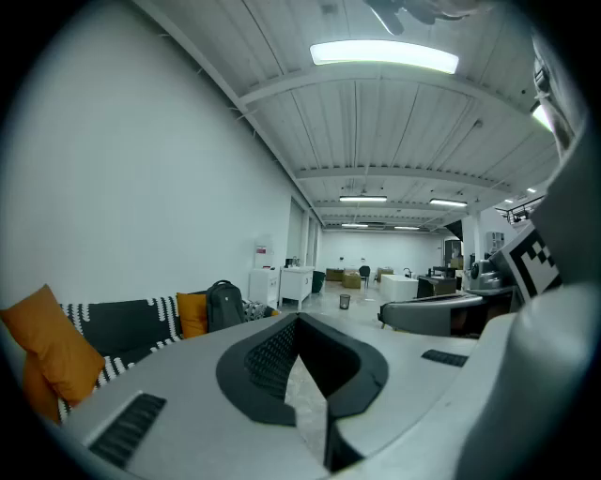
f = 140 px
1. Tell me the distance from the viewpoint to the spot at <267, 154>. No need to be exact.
about 2.1 m
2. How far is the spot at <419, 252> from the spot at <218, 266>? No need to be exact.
about 6.6 m
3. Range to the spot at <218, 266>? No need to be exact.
about 1.4 m
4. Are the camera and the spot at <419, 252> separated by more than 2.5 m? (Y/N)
Y
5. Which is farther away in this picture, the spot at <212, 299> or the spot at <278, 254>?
the spot at <278, 254>
